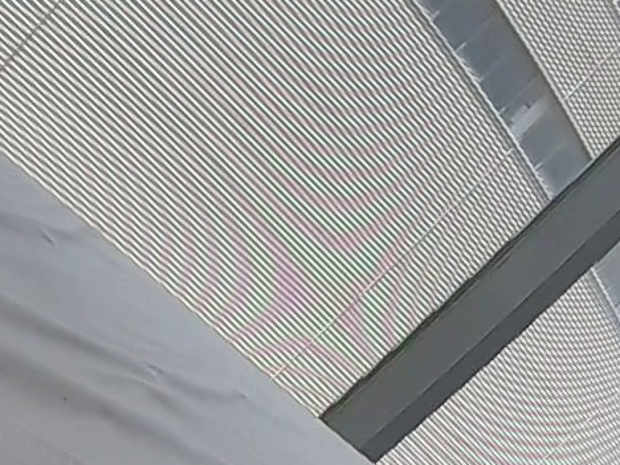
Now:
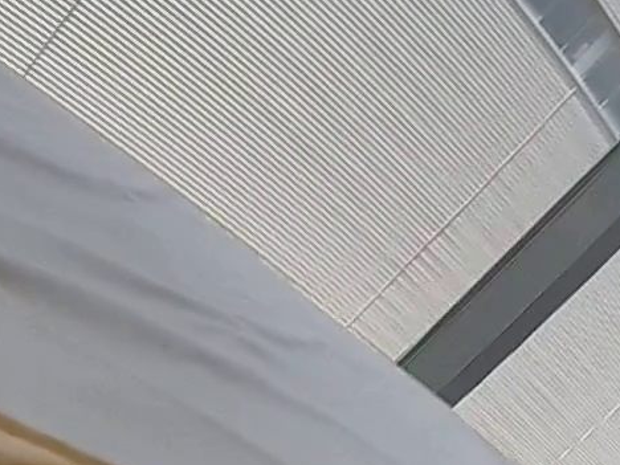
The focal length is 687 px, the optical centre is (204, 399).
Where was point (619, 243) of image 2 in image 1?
[546, 303]
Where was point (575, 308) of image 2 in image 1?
[501, 366]
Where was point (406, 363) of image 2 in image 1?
[328, 417]
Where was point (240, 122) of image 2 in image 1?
[171, 166]
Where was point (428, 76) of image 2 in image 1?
[363, 130]
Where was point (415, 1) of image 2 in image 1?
[354, 55]
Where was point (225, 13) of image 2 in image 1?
[162, 55]
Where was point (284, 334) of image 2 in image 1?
[200, 386]
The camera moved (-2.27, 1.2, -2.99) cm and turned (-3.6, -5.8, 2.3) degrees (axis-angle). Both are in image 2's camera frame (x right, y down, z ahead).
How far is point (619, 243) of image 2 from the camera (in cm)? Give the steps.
In image 1: (546, 303)
Lens distortion: too large to triangulate
Depth ≈ 128.8 cm
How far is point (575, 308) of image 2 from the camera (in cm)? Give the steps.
In image 1: (501, 366)
Lens distortion: too large to triangulate
Depth ≈ 140.2 cm
